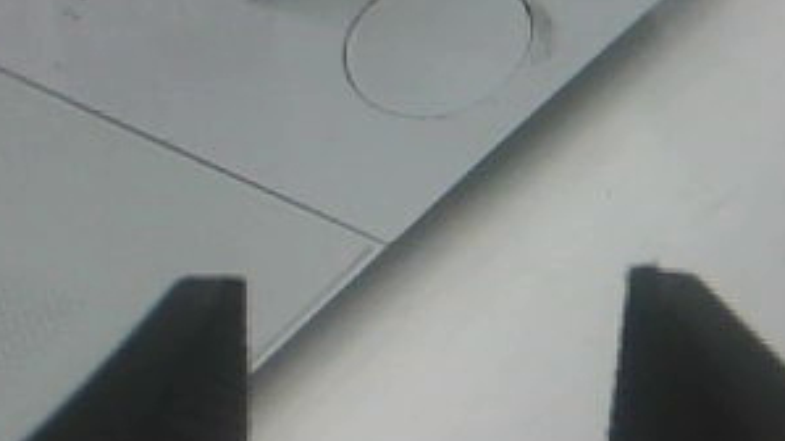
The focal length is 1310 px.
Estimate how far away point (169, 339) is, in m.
0.101
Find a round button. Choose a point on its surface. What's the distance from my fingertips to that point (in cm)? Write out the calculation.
Where the fingertips would meet: pixel (428, 370), depth ≈ 12.0 cm
Round button: pixel (445, 38), depth ≈ 23.5 cm
Forward = object depth - fingertip depth = 23.5 - 12.0 = 11.5 cm
Right of the fingertips ≈ 0.3 cm
Down from the fingertips ≈ -3.0 cm
Straight-line distance = √(forward² + right² + down²) = √(11.5² + 0.3² + (-3.0)²) = 11.9 cm
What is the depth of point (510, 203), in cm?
27.4
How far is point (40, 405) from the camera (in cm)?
27.6
